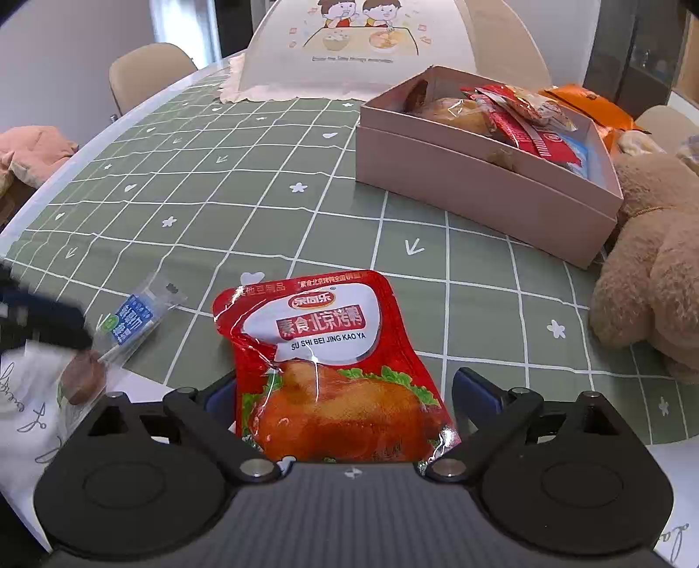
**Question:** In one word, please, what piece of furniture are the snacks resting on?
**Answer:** Table

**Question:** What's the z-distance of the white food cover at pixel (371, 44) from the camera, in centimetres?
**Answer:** 35.9 cm

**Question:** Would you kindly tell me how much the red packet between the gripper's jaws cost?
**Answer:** Sorry, the photo can't tell its price.

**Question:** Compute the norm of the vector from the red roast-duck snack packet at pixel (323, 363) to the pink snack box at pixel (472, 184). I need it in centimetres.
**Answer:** 16.1 cm

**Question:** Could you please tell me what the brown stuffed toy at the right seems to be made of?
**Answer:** Soft, fluffy plush fabric

